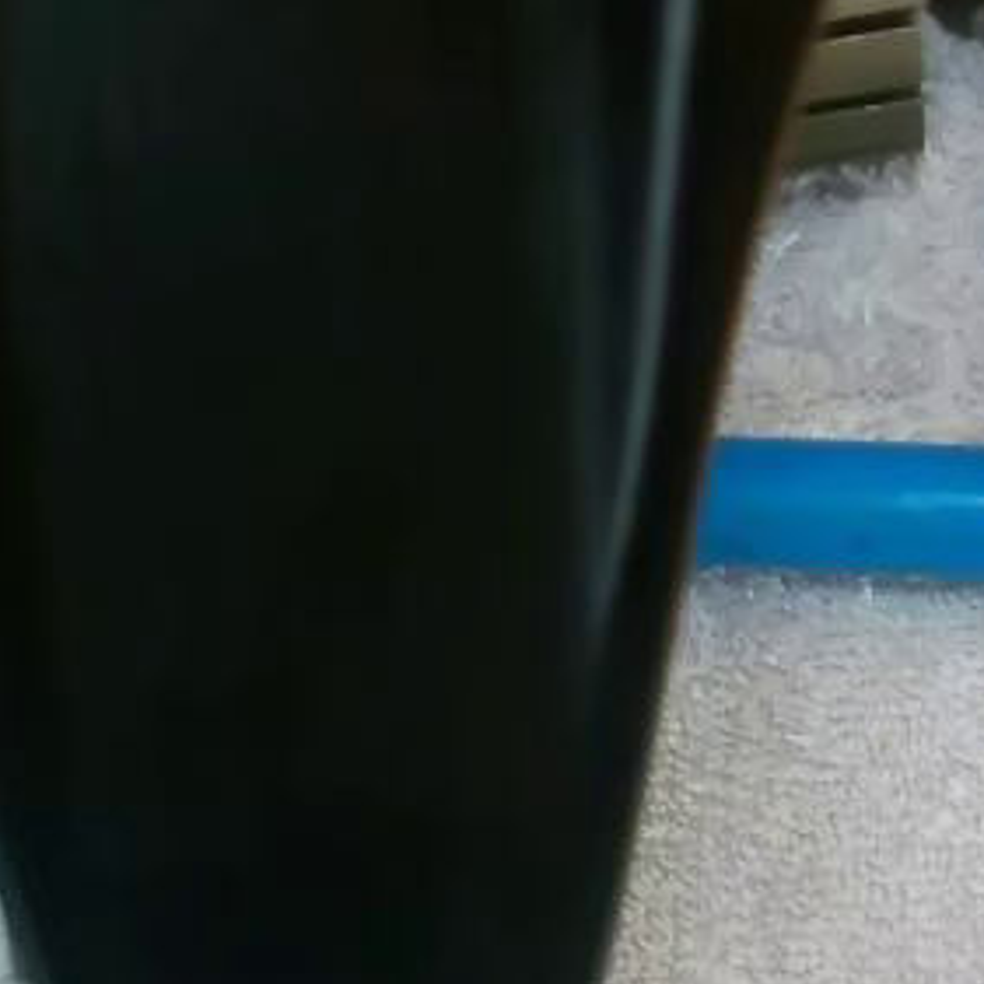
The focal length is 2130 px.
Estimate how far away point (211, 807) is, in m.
0.078
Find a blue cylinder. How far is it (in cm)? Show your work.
Pixel: (810, 506)
Edges: (878, 572), (882, 443)
Span in pixels = √((882 − 878)² + (572 − 443)²) = 129 px
Physical span ≈ 1.7 cm
Depth = focal length × physical span ÷ span in pixels = 2130 × 1.7 ÷ 129 = 28.1 cm
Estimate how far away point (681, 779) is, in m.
0.302
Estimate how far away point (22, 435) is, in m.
0.069
